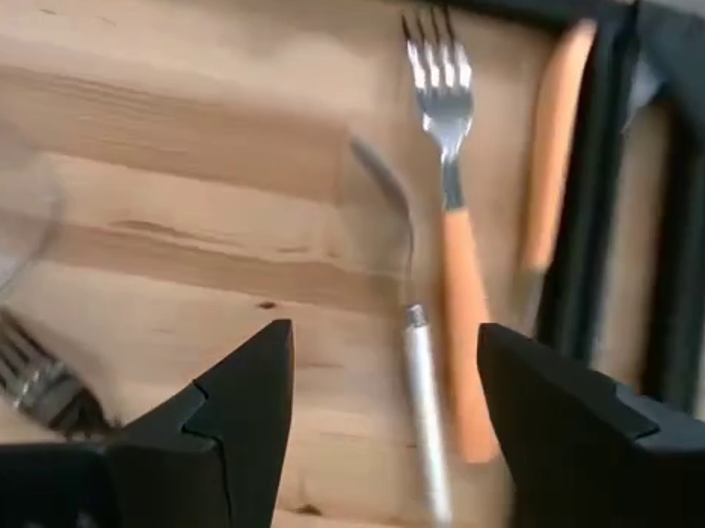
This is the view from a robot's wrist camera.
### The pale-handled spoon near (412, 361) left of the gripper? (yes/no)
No.

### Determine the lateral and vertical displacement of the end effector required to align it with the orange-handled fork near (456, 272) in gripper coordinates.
Right: 0.034m, down: 0.026m.

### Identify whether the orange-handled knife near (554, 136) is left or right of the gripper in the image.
Right.

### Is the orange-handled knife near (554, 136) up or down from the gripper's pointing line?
Up.

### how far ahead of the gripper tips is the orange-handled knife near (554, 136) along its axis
0.125m.

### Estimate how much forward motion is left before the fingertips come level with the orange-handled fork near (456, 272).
0.102m.

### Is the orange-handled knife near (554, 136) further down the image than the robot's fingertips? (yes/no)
No.

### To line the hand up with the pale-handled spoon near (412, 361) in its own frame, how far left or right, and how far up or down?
Right: 0.015m, down: 0.062m.

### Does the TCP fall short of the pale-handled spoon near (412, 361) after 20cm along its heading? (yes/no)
No.

